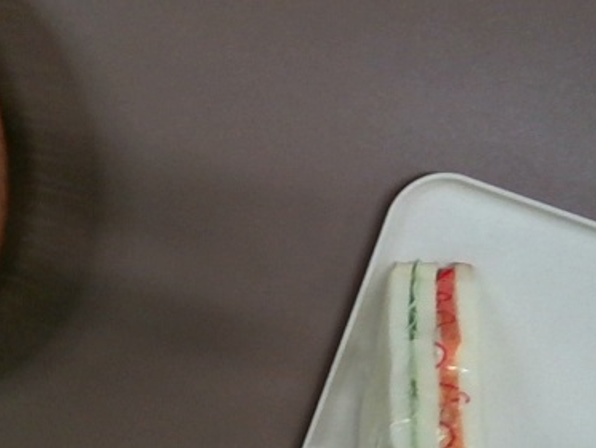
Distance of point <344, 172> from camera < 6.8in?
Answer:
no
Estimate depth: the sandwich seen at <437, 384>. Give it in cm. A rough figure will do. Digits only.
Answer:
31
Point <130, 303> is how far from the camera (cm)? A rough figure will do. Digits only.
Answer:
39
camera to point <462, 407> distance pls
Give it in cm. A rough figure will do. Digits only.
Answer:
30
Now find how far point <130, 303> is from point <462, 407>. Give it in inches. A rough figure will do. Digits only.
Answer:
8
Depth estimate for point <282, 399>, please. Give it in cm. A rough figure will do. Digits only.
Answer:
39
